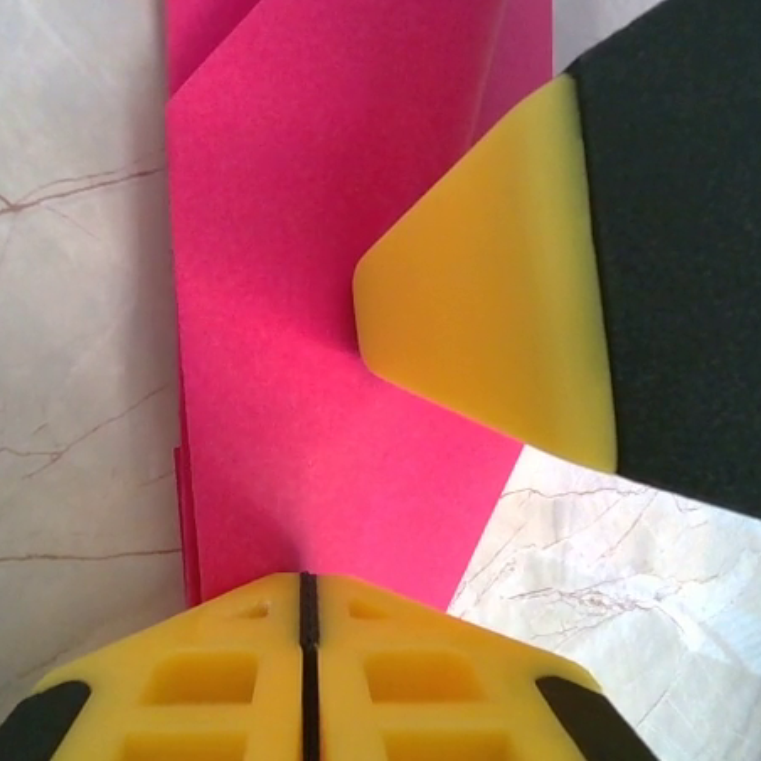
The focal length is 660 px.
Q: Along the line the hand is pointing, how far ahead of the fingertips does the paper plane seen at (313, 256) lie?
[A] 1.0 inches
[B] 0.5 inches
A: [A] 1.0 inches
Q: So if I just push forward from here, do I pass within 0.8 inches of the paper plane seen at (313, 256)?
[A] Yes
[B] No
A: [B] No
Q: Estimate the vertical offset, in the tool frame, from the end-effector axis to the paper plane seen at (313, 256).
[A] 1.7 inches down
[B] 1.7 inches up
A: [B] 1.7 inches up
